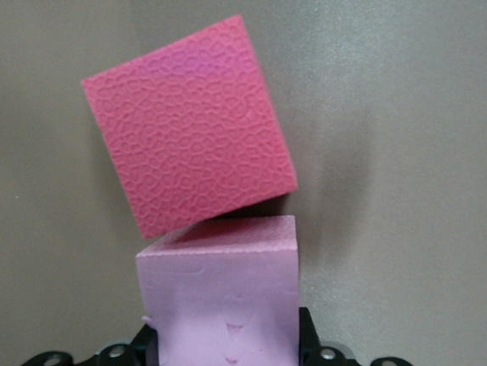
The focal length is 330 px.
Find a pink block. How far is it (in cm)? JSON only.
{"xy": [186, 115], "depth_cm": 11.2}
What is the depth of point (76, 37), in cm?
17.2
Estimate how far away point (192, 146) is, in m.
0.11
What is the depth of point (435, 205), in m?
0.17
